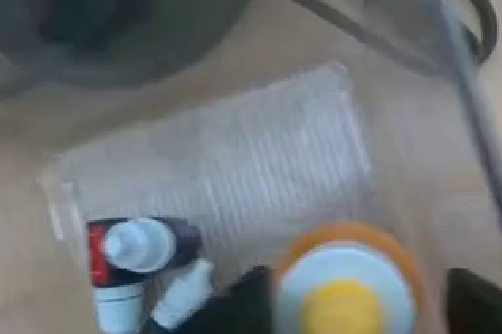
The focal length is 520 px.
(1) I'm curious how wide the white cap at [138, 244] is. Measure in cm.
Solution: 2.0
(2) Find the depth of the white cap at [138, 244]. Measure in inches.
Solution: 5.6
